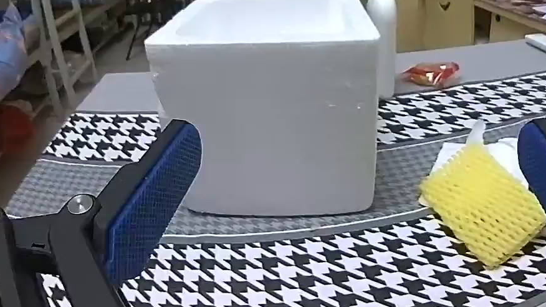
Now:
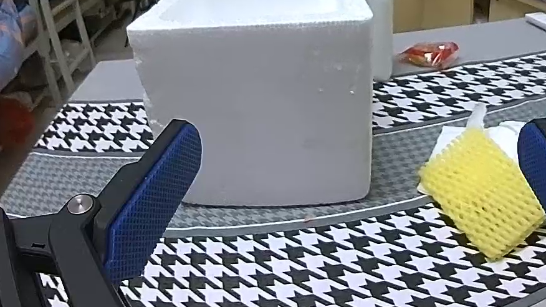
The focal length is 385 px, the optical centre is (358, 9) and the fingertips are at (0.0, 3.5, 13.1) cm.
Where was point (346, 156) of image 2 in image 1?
[350, 169]
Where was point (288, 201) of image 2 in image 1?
[294, 211]
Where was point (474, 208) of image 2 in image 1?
[473, 219]
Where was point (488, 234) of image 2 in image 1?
[486, 243]
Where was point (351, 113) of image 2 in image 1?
[356, 129]
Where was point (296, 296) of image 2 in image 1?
[303, 300]
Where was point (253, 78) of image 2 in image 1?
[264, 93]
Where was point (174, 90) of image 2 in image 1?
[187, 102]
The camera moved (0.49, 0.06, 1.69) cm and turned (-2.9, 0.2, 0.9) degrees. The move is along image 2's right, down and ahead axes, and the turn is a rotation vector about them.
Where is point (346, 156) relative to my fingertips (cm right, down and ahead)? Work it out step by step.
In image 1: (350, 169)
Lens distortion: small
Corrected for the turn = (350, 169) rotated by (2.9, -0.2, -0.9) degrees = (351, 147)
Parallax in y = 147 - 156 = -9 px, too small to triangulate
Depth by eye ≈ 27.6 cm
Right of the camera ≈ -0.9 cm
Down from the camera ≈ 11.1 cm
Offset = (right, down, depth) - fingertips = (-0.9, 11.1, 27.6) - (0.0, 3.5, 13.1) = (-0.9, 7.6, 14.5) cm
If I closed now, would that point be between the fingertips? no
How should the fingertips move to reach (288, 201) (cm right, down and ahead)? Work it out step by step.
In image 1: (294, 211)
Lens distortion: too large to triangulate
Depth by eye ≈ 28.2 cm
Right of the camera ≈ -5.7 cm
Down from the camera ≈ 15.6 cm
Offset = (right, down, depth) - fingertips = (-5.7, 15.6, 28.2) - (0.0, 3.5, 13.1) = (-5.7, 12.1, 15.1) cm
If I closed now, would that point be between the fingertips? no
